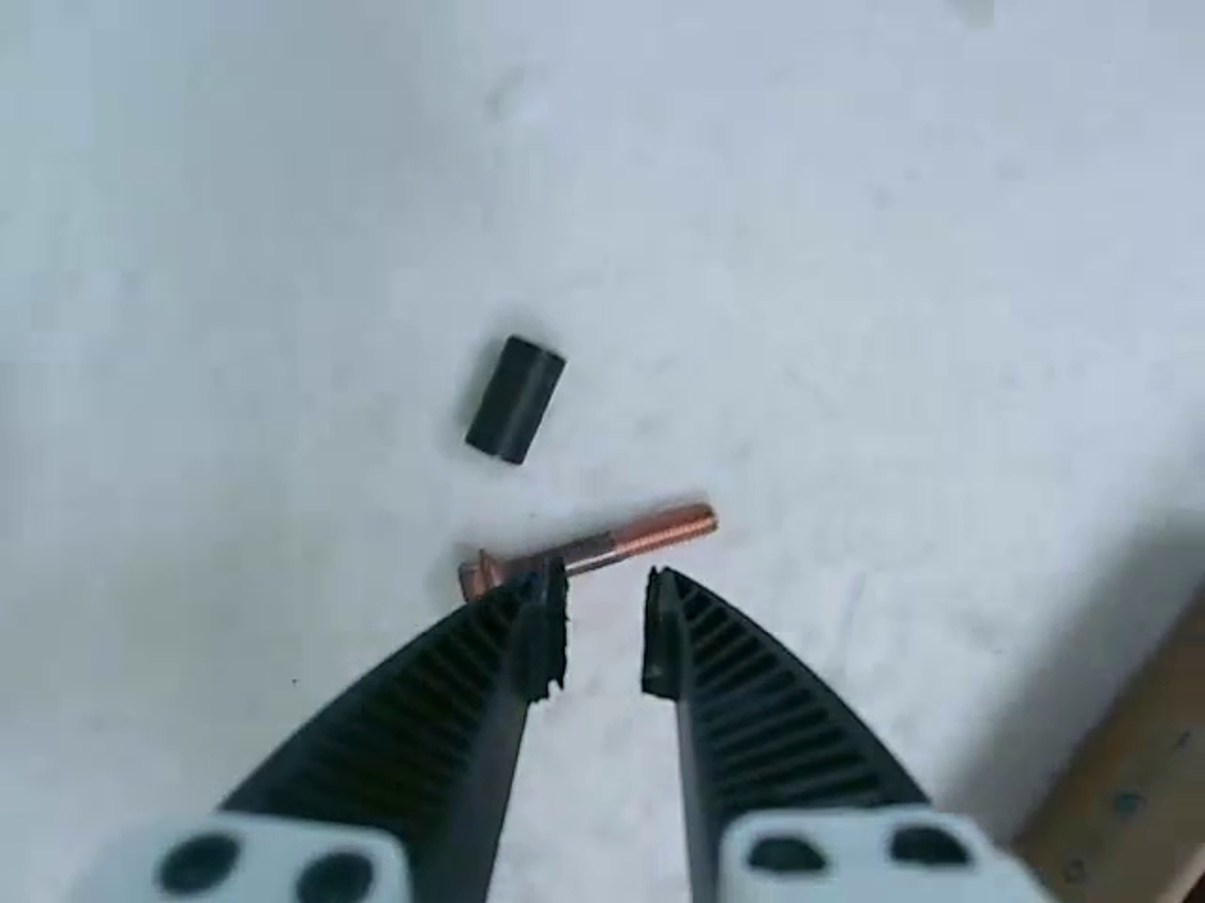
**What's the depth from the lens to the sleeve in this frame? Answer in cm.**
23.5 centimetres

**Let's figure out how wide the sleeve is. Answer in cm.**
1.8 centimetres

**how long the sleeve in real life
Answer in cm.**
3.3 centimetres

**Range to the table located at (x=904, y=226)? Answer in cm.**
25.0 centimetres

